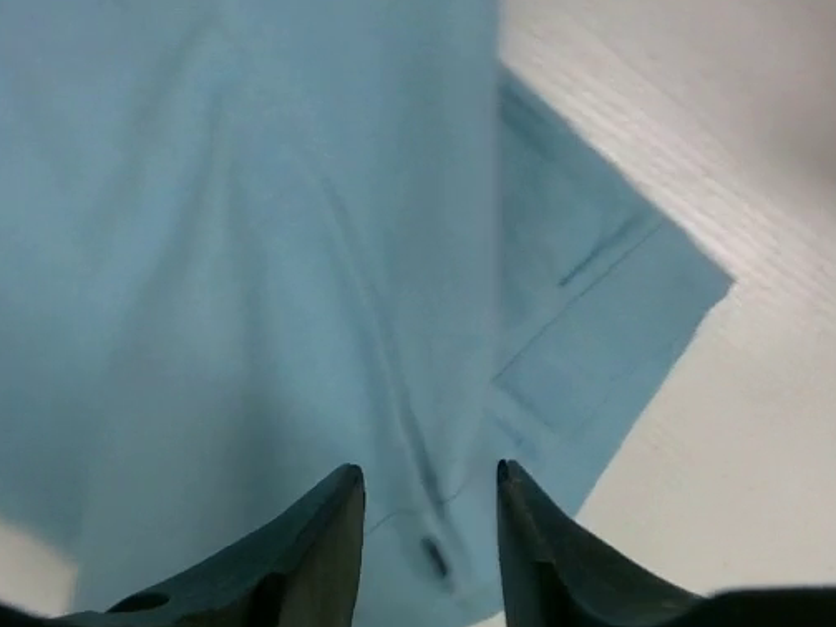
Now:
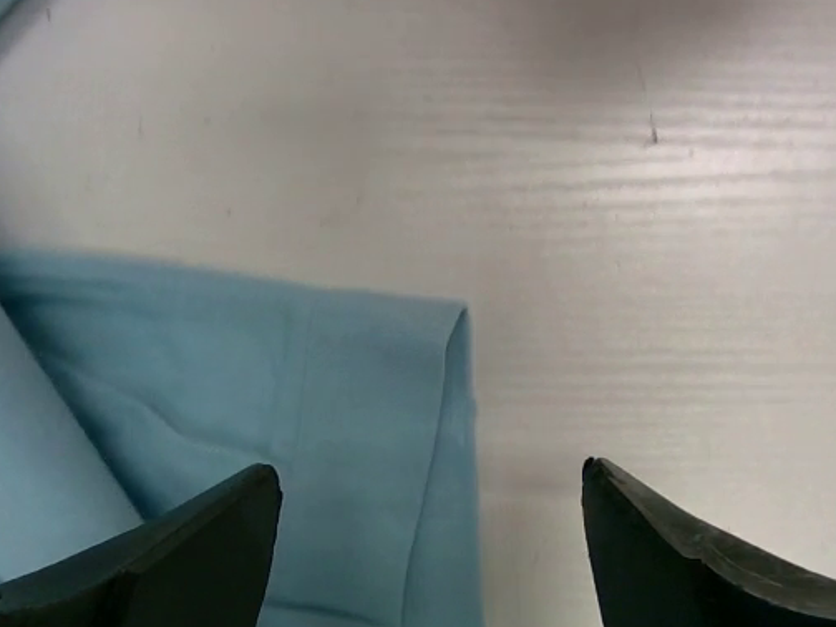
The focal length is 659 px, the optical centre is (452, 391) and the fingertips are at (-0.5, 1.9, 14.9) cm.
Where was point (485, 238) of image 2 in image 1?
[763, 249]
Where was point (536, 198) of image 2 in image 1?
[800, 246]
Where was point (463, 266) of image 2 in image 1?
[744, 256]
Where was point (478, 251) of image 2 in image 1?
[756, 254]
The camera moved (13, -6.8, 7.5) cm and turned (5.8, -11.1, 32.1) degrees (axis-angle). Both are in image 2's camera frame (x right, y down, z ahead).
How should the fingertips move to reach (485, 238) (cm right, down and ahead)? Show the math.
In image 1: (763, 249)
Lens distortion: small
Without the rotation = (763, 249) rotated by (-5.8, 11.1, -32.1) degrees = (797, 115)
Parallax in x = 797 - 485 = 312 px
Pixels from centre = 797 - 452 = 345 px
Depth = (focal length * move right - pixels from centre * move ahead) / parallax = (659 * 13 - 345 * 7.5) / 312 = (8567 - 2587.5) / 312 = 5979.5 / 312 = 19.2 cm
Right of the camera = (x - centre x) * depth / focal length = (485 - 452) * 19.2 / 659 = 1.0 cm
Down from the camera = (y - centre y) * depth / focal length = (238 - 391) * 19.2 / 659 = -4.5 cm
Offset = (right, down, depth) - fingertips = (1.0, -4.5, 19.2) - (-0.5, 1.9, 14.9) = (1.5, -6.4, 4.3) cm
Between the fingers? no
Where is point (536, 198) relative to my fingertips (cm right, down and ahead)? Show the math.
In image 1: (800, 246)
Lens distortion: small
Without the rotation = (800, 246) rotated by (-5.8, 11.1, -32.1) degrees = (831, 88)
Parallax in x = 831 - 536 = 295 px
Pixels from centre = 831 - 452 = 379 px
Depth = (focal length * move right - pixels from centre * move ahead) / parallax = (659 * 13 - 379 * 7.5) / 295 = (8567 - 2842.5) / 295 = 5724.5 / 295 = 19.4 cm
Right of the camera = (x - centre x) * depth / focal length = (536 - 452) * 19.4 / 659 = 2.5 cm
Down from the camera = (y - centre y) * depth / focal length = (198 - 391) * 19.4 / 659 = -5.7 cm
Offset = (right, down, depth) - fingertips = (2.5, -5.7, 19.4) - (-0.5, 1.9, 14.9) = (3.0, -7.6, 4.5) cm
Between the fingers? no
